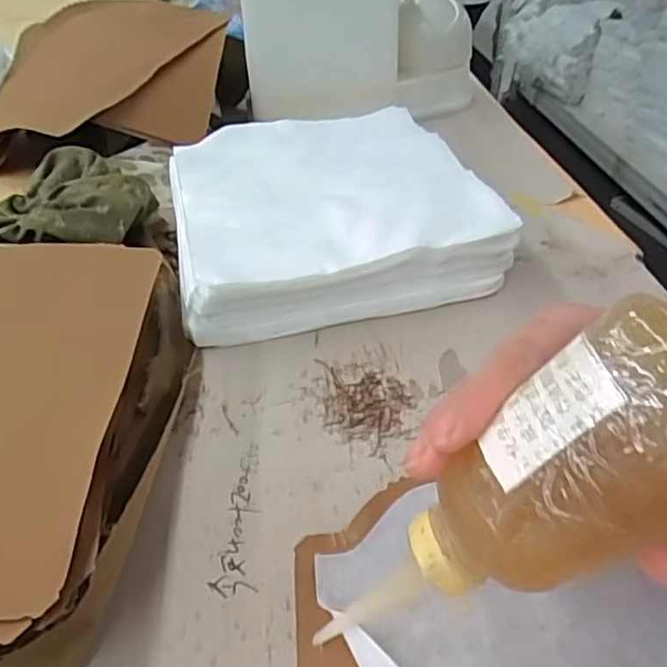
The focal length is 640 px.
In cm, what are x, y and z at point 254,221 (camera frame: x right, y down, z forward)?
(-5.3, -7.6, 43.0)

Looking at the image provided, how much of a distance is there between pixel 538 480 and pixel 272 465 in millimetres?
167

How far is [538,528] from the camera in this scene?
0.640 feet

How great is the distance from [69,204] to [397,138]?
257 mm

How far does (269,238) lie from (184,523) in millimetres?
188

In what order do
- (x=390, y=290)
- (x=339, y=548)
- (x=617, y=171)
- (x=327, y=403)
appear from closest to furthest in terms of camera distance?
1. (x=339, y=548)
2. (x=327, y=403)
3. (x=390, y=290)
4. (x=617, y=171)

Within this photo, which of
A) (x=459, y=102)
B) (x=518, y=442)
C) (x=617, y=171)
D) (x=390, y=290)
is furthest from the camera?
(x=617, y=171)

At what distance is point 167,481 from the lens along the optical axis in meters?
0.324

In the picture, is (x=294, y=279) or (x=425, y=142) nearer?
(x=294, y=279)

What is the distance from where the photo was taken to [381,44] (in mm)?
738

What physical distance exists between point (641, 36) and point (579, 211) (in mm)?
1842

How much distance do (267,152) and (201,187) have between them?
79 mm

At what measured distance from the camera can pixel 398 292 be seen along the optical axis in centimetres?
41.4

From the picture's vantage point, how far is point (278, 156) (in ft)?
1.661

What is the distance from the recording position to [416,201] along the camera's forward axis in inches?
17.48

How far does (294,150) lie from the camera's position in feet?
1.678

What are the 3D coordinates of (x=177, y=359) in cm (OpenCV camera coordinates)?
(-9.2, 1.5, 38.5)

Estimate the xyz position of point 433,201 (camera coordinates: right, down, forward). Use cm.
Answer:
(7.0, -9.2, 44.1)

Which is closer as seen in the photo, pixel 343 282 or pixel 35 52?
pixel 343 282

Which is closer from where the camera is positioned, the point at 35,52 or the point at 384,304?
the point at 384,304

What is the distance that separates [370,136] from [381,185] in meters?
0.092

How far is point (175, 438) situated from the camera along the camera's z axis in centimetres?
34.6

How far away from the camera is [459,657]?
0.253 m
